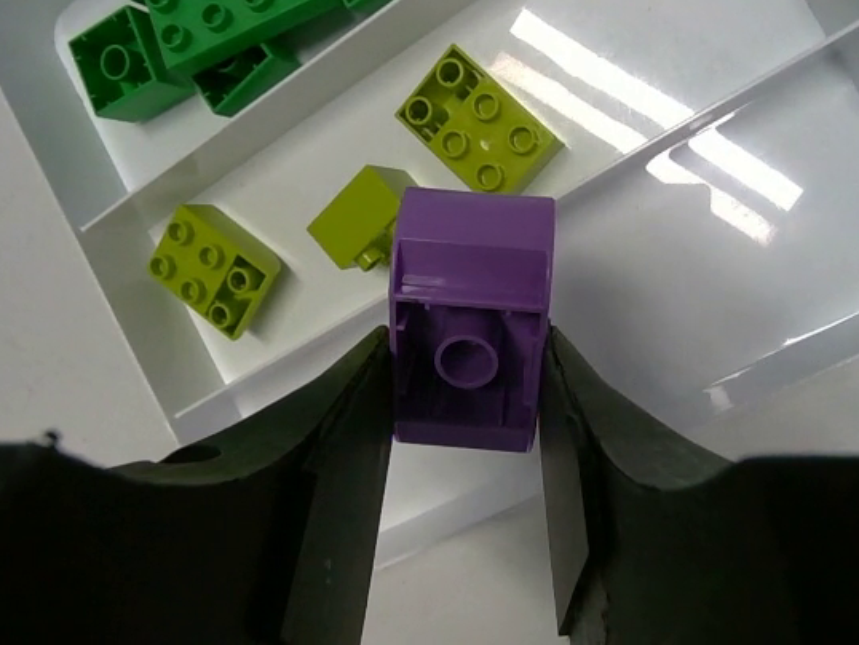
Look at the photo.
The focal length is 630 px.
<question>Where, right or left, would the small green lego at <230, 85> be in a left-right mirrored copy of the picture?</question>
<answer>right</answer>
<question>Making a two-panel strip of the purple brick at <471, 253> and the small green lego at <230, 85> arranged as they are in the photo, which panel goes on the right, the purple brick at <471, 253> or the small green lego at <230, 85>?</question>
<answer>the purple brick</answer>
<question>Reading the picture as a north-up map, is the small green lego at <230, 85> further north than the purple brick at <471, 253>?</question>
<answer>yes</answer>
